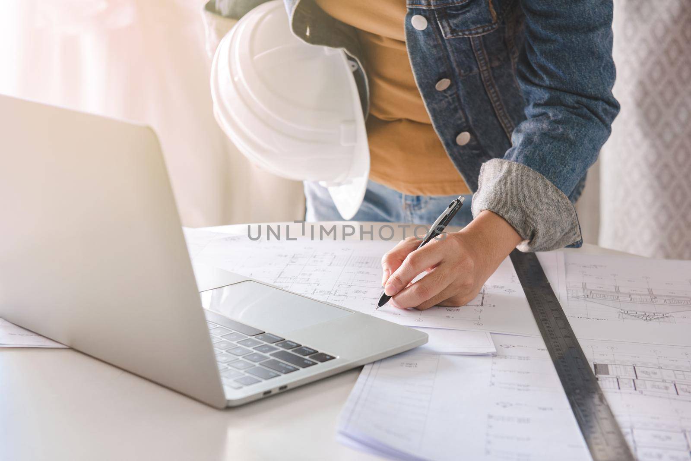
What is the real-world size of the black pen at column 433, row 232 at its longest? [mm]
141 millimeters.
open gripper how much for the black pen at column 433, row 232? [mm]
9 millimeters.
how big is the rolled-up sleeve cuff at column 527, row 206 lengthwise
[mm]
130 millimeters.
